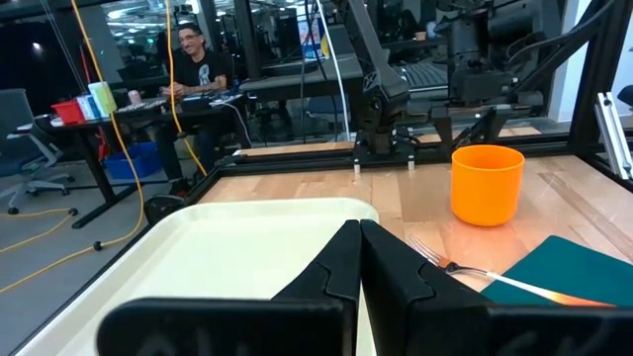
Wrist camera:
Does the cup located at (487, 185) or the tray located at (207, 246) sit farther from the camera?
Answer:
The tray.
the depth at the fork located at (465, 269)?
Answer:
36.3 centimetres.
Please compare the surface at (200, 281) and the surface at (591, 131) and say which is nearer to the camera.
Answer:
The surface at (200, 281).
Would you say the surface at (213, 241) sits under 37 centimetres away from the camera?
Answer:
Nope.
